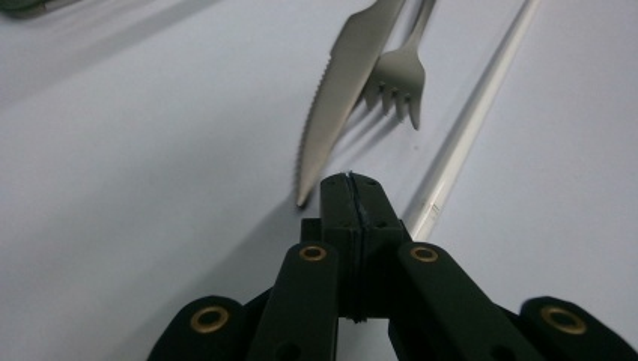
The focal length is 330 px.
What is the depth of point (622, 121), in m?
0.152
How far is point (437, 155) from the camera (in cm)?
12.9
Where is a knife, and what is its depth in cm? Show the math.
Position in the image: (366, 30)
Endpoints: (319, 87), (354, 104)
Span in the image = sqrt((354 - 319)^2 + (104 - 87)^2) = 39 px
Real span ≈ 1.6 cm
Distance from the camera = focal length * real span / span in the image = 330 * 1.6 / 39 = 13.5 cm
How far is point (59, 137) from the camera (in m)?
0.110
